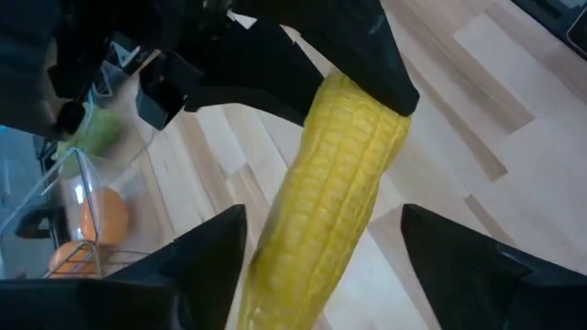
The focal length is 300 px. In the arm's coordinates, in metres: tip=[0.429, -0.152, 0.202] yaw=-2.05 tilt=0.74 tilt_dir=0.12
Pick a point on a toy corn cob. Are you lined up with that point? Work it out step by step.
Toy corn cob: at (355, 132)
Spot straight below the gripper: (323, 219)
Error right in the picture ≈ 0.017 m
Error up in the picture ≈ 0.029 m
Picture right, in the arm's axes = (cos(yaw), sin(yaw)) = (cos(-2.05), sin(-2.05)) = (-0.461, -0.887)
Picture up, in the arm's axes = (-sin(yaw), cos(yaw)) = (0.887, -0.461)
Move = error right × picture right + error up × picture up = 0.017 × (-0.461, -0.887) + 0.029 × (0.887, -0.461) = (0.018, -0.028) m
Target = tip + move = (0.429, -0.152) + (0.018, -0.028) = (0.447, -0.180) m
Length of the move = √(0.018² + (-0.028)²) = 0.033 m
Lined up (within 0.02 m)? 0.033 ≥ 0.02, so no
